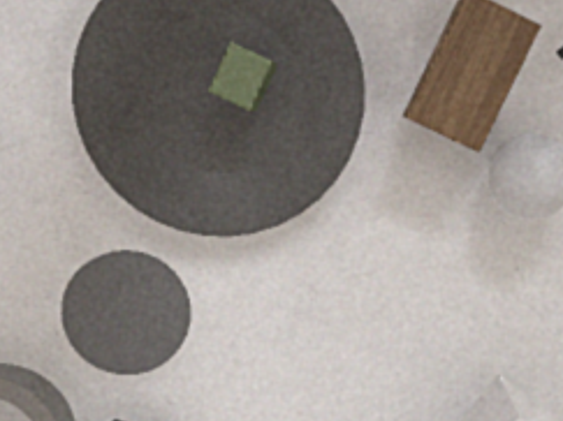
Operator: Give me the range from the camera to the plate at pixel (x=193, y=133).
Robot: 19.2 in
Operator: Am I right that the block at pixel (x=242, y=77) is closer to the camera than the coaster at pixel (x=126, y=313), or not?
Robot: yes
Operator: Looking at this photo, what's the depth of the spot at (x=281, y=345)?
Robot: 19.9 in
